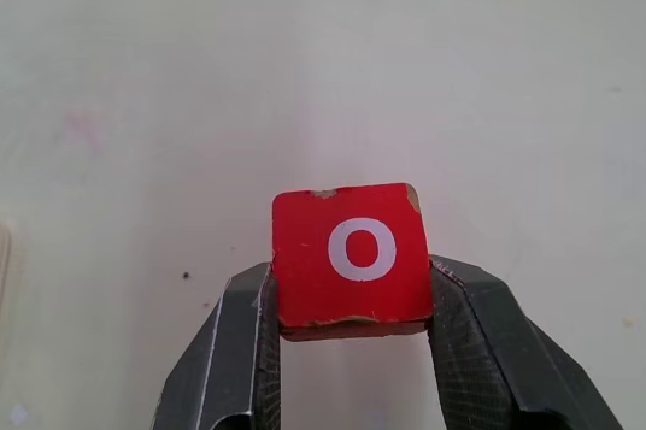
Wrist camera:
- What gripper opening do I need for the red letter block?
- 3.1 cm.
